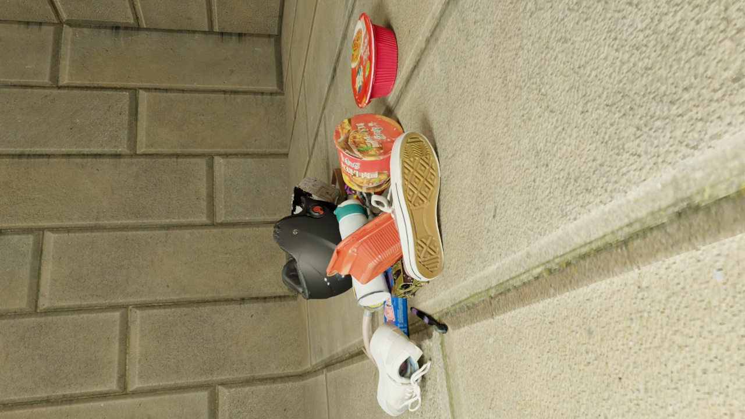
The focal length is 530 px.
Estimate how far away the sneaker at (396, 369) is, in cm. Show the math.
Edges: (385, 322), (399, 415)
Real size across the view ≈ 16.7 cm
Size in pixels = √((399 − 385)² + (415 − 322)²) = 94 px
Distance from the camera = focal length × real size / size in pixels = 530 × 16.7 / 94 = 94.2 cm
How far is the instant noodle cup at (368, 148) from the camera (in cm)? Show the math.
Edges: (368, 113), (368, 192)
Real size across the view ≈ 15.9 cm
Size in pixels = 192 − 113 = 79 px
Distance from the camera = focal length × real size / size in pixels = 530 × 15.9 / 79 = 106.7 cm
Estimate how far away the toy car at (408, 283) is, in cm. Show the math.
Edges: (388, 270), (415, 293)
Real size across the view ≈ 6.5 cm
Size in pixels = √((415 − 388)² + (293 − 270)²) = 35 px
Distance from the camera = focal length × real size / size in pixels = 530 × 6.5 / 35 = 98.4 cm
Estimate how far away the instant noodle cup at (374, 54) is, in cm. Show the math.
Edges: (365, 13), (360, 108)
Real size across the view ≈ 19.8 cm
Size in pixels = √((365 − 360)² + (108 − 13)²) = 95 px
Distance from the camera = focal length × real size / size in pixels = 530 × 19.8 / 95 = 110.5 cm
